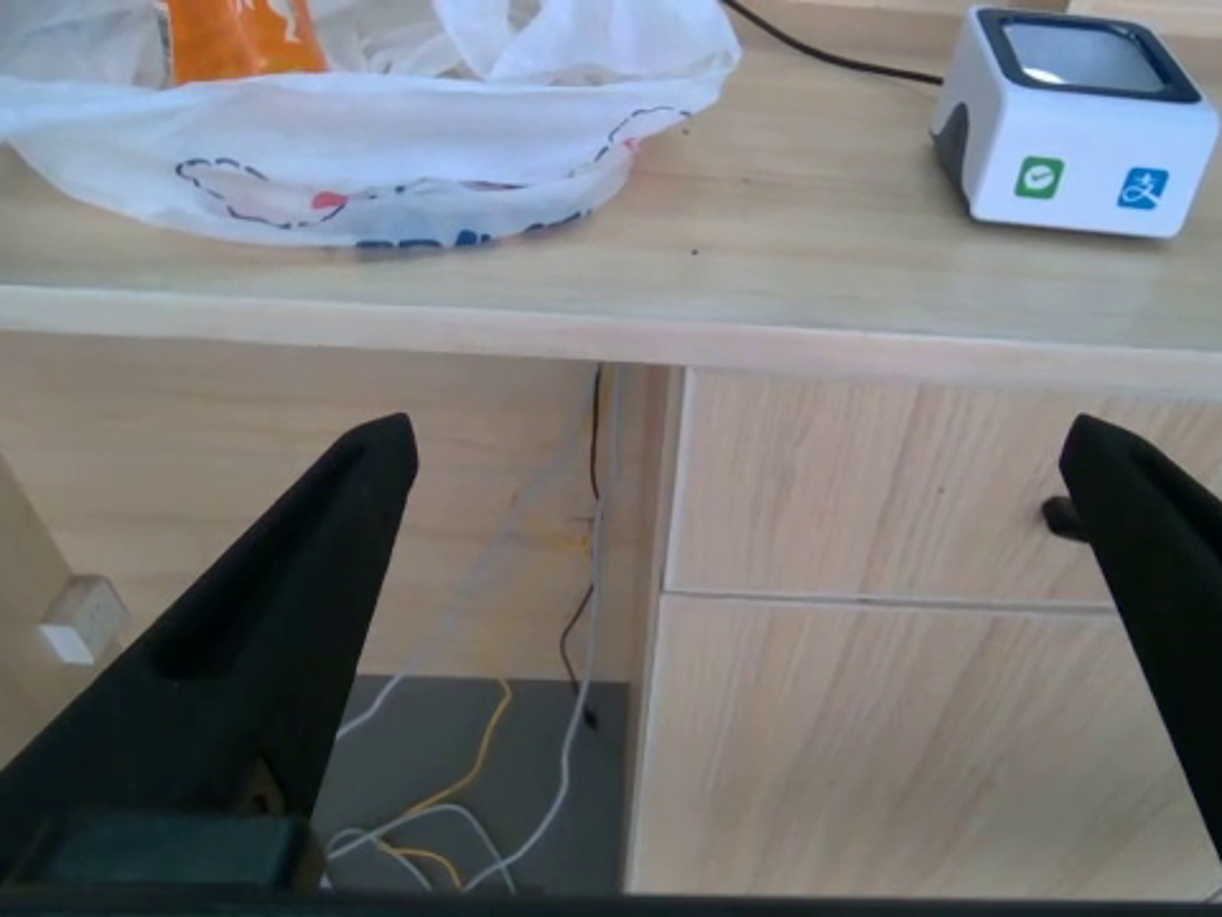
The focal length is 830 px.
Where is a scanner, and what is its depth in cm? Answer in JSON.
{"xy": [1073, 115], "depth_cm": 33.6}
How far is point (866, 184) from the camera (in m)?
0.389
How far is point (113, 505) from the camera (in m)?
1.006
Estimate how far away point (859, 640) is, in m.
0.418
